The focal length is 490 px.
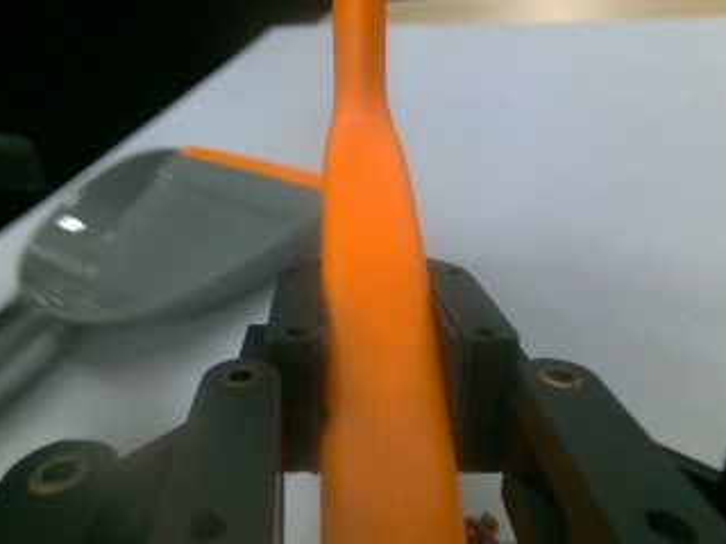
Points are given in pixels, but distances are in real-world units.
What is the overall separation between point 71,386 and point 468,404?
0.214 m

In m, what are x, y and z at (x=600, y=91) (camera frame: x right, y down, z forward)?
(0.120, -0.092, 0.259)

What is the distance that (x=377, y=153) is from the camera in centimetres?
10.0

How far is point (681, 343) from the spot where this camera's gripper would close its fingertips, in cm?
10.9

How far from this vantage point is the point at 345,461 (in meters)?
0.074

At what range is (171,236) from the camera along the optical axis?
281 mm

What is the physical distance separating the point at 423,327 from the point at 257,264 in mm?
137

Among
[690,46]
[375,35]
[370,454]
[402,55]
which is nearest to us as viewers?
[370,454]

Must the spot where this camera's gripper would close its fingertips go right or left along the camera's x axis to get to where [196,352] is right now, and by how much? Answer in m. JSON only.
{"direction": "left", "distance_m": 0.075}

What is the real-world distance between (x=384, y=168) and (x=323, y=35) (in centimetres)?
38.9

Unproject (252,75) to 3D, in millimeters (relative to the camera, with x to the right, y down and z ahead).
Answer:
(-96, -171, 422)

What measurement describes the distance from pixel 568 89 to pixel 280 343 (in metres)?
0.252

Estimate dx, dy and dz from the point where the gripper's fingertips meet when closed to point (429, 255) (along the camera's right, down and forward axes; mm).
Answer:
(28, -14, 103)

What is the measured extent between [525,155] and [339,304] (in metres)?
0.184

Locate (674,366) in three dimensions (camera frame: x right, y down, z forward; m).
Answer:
(0.093, 0.028, 0.155)

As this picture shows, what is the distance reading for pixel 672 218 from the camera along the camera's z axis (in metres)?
0.192

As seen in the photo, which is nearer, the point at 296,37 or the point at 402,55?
the point at 402,55

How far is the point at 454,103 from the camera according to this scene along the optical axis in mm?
293

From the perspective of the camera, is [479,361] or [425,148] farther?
[425,148]

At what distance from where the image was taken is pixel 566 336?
0.171 meters

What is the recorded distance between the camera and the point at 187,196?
306 mm

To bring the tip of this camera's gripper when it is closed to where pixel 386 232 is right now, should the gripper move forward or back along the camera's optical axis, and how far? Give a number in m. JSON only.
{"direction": "back", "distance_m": 0.020}

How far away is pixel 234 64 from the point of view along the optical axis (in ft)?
1.484

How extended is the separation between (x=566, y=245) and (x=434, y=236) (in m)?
0.053

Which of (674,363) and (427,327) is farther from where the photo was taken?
(674,363)

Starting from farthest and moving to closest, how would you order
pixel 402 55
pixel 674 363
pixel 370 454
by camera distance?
pixel 402 55 → pixel 674 363 → pixel 370 454

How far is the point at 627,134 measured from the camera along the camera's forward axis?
9.11 inches
